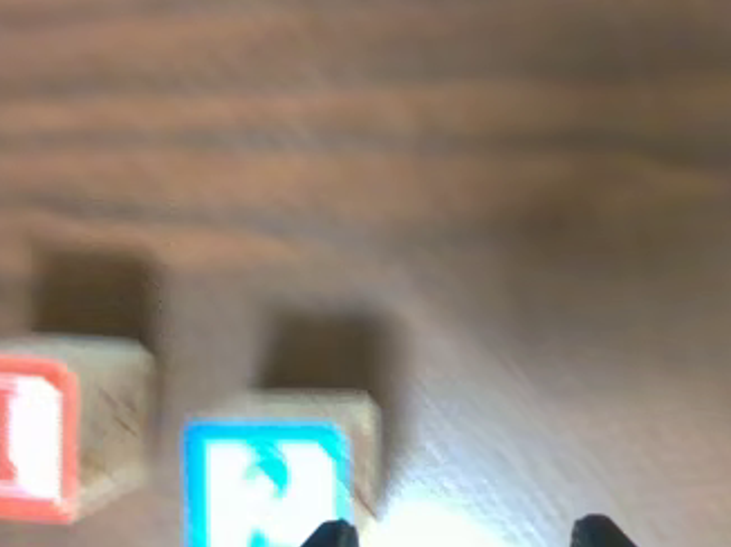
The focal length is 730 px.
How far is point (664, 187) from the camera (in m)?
0.152
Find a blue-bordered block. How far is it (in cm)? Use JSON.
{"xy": [265, 467], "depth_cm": 13.1}
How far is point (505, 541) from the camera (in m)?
0.160
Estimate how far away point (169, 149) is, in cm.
16.3
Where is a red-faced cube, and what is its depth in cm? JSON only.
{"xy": [36, 402], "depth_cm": 13.6}
